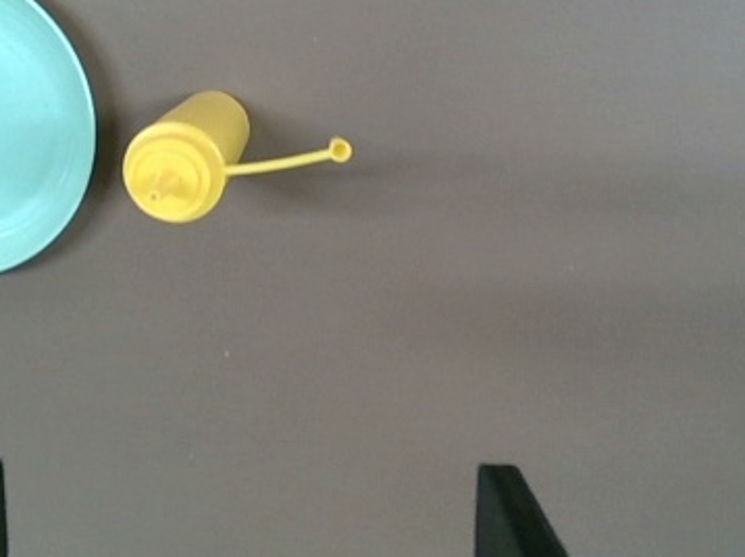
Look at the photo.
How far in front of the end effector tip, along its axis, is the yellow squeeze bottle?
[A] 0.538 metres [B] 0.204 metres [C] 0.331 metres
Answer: [B] 0.204 metres
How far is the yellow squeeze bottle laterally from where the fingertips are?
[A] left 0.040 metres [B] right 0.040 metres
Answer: [A] left 0.040 metres
